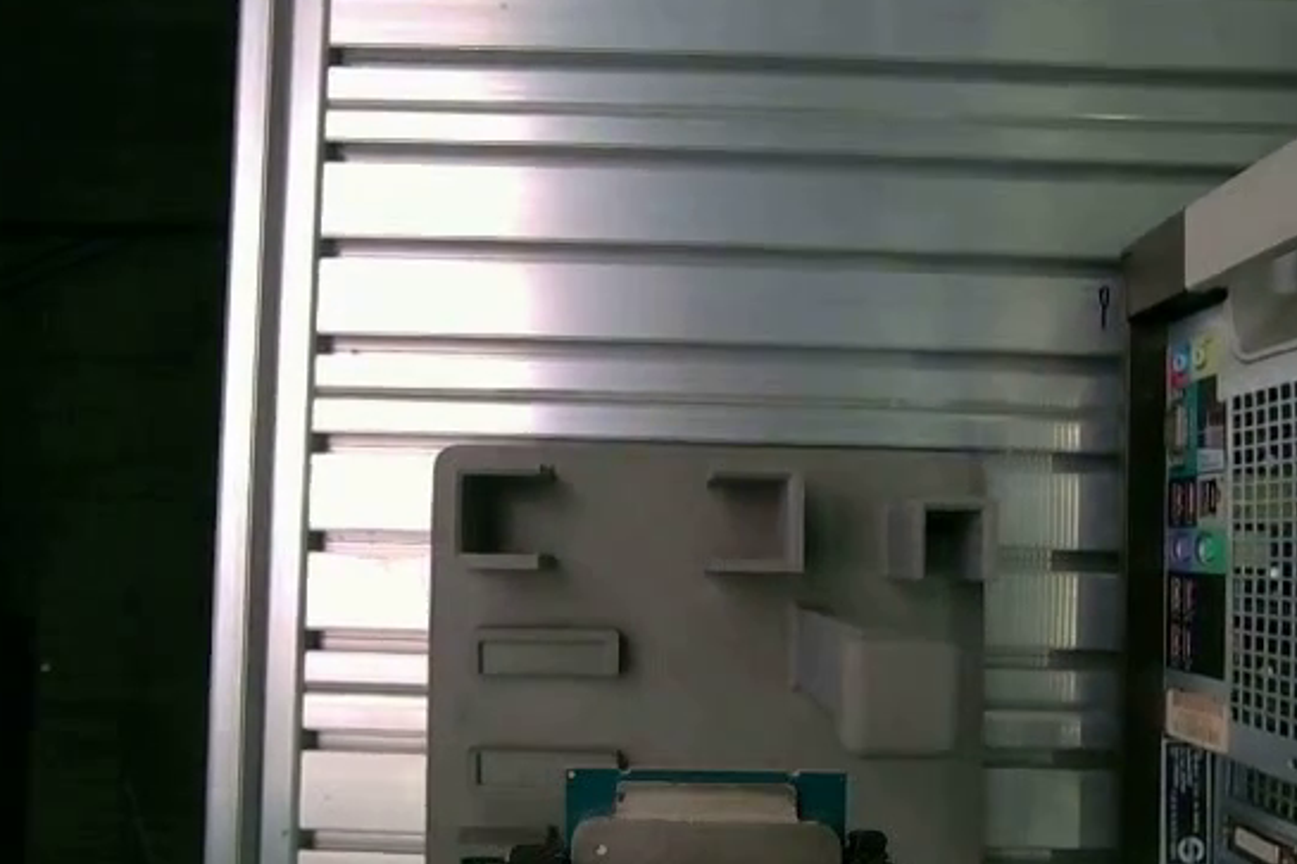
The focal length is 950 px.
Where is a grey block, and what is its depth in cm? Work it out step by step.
Pixel: (884, 686)
Edge pixels: (855, 753), (886, 629)
Size in the image = √((886 - 855)² + (753 - 629)²) = 128 px
True size ≈ 3.2 cm
Distance from the camera = focal length × true size / size in the image = 950 × 3.2 / 128 = 23.8 cm
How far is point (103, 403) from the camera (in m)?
1.241
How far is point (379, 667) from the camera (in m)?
0.380
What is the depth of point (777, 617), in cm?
37.1
